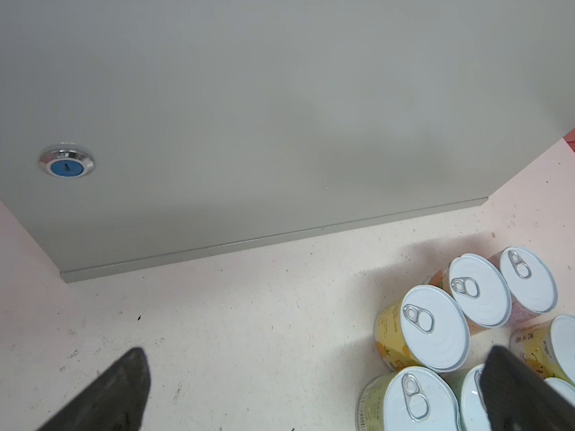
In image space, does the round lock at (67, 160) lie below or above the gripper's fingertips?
Above

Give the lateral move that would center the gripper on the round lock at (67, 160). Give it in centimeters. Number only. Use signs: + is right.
-14.1

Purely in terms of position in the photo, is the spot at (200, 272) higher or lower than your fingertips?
Higher

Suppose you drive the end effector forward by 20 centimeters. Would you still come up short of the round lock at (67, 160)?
No

